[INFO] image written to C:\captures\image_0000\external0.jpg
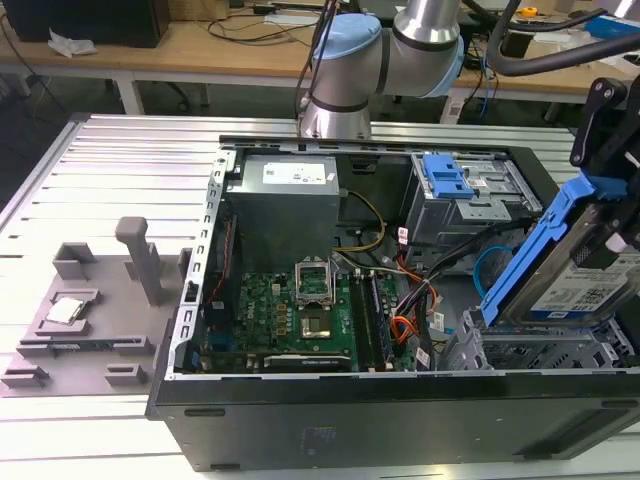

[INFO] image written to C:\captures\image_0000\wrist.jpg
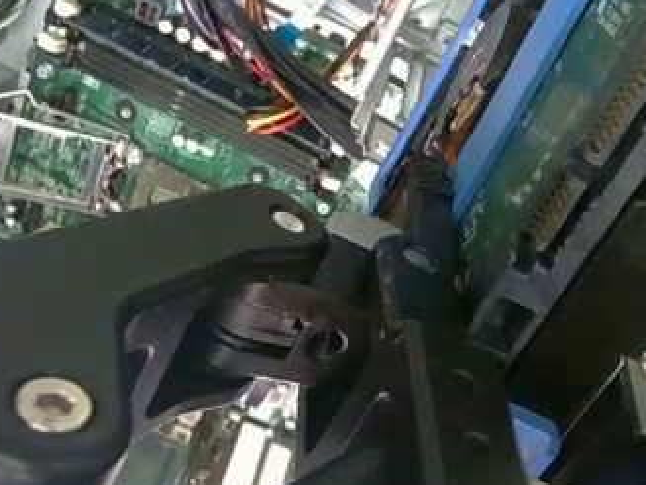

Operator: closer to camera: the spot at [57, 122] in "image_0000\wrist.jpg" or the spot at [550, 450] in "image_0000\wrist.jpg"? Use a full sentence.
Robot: When the spot at [57, 122] in "image_0000\wrist.jpg" and the spot at [550, 450] in "image_0000\wrist.jpg" are compared by distance to the camera, the closer is the spot at [550, 450] in "image_0000\wrist.jpg".
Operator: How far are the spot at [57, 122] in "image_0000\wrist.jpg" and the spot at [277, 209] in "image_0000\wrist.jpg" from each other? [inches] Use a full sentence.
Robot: The Euclidean distance from the spot at [57, 122] in "image_0000\wrist.jpg" to the spot at [277, 209] in "image_0000\wrist.jpg" measures 13.5 in.
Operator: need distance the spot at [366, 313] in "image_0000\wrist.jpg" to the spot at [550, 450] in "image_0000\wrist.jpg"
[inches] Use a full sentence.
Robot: The spot at [550, 450] in "image_0000\wrist.jpg" lies at a distance from the spot at [366, 313] in "image_0000\wrist.jpg" of about 1.4 in.
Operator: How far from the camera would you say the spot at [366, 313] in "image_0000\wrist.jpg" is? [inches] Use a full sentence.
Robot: The distance between the lens and the spot at [366, 313] in "image_0000\wrist.jpg" is 4.3 in.
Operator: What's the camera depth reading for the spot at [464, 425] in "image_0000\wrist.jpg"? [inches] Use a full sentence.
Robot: The range from the camera to the spot at [464, 425] in "image_0000\wrist.jpg" is 3.1 in.
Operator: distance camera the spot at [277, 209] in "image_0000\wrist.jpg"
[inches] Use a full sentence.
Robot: The estimated depth of the spot at [277, 209] in "image_0000\wrist.jpg" from the camera is 4.5 in.
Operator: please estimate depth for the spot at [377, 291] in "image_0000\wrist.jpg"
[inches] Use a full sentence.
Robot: From where the picture was taken, the spot at [377, 291] in "image_0000\wrist.jpg" is about 4.4 in away.
